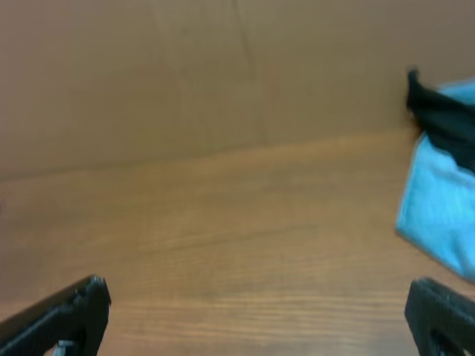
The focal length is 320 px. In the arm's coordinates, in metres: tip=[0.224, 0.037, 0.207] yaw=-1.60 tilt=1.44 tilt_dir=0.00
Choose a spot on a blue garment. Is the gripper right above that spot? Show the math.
Blue garment: at (452, 221)
Going straight down, the gripper lands: below the picture
Gap right in the picture ≈ 0.195 m
Gap up in the picture ≈ 0.237 m
Picture right, in the arm's axes = (cos(yaw), sin(yaw)) = (cos(-1.60), sin(-1.60)) = (-0.029, -1.000)
Picture up, in the arm's axes = (-sin(yaw), cos(yaw)) = (1.000, -0.029)
Move = gap right × picture right + gap up × picture up = 0.195 × (-0.029, -1.000) + 0.237 × (1.000, -0.029) = (0.231, -0.202) m
Goal = tip + move = (0.224, 0.037) + (0.231, -0.202) = (0.455, -0.165) m
Length of the move = √(0.231² + (-0.202)²) = 0.307 m
Lined up (within 0.02 m)? 0.307 ≥ 0.02, so no
